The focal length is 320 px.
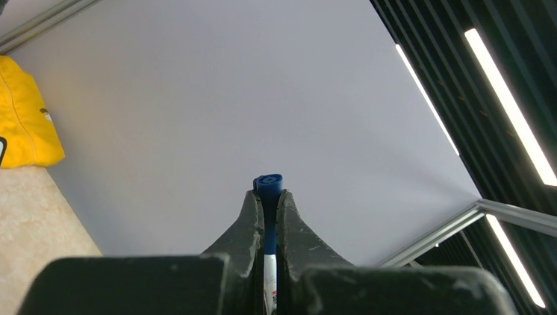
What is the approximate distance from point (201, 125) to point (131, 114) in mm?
185

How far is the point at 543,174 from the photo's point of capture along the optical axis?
212.5 centimetres

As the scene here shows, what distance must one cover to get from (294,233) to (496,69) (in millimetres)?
2441

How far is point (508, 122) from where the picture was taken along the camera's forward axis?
2275mm

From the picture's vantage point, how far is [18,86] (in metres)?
0.735

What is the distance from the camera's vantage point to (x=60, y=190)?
2.726ft

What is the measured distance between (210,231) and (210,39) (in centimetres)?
51.0

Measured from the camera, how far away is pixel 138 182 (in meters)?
0.846

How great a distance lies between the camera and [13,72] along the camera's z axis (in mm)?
742

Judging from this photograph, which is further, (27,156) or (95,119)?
(95,119)

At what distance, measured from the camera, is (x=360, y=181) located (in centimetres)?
88.0

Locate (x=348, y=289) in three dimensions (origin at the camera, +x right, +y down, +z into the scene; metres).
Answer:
(0.007, 0.013, 0.033)

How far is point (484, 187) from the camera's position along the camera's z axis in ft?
9.382

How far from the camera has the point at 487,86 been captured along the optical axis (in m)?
2.271

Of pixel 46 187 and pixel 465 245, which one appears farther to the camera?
pixel 465 245

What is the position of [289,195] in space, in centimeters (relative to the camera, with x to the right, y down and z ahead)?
(0.5, 1.7, 14.0)

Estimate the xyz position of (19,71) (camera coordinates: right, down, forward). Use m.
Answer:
(-0.635, -0.212, 0.766)

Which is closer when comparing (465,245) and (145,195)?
(145,195)

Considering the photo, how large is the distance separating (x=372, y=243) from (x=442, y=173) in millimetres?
273

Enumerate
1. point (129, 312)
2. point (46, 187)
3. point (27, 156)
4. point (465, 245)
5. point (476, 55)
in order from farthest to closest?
point (465, 245), point (476, 55), point (46, 187), point (27, 156), point (129, 312)

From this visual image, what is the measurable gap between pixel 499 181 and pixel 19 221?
10.130 ft

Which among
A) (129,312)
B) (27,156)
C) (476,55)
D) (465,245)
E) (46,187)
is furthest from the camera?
(465,245)

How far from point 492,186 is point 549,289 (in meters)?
1.055
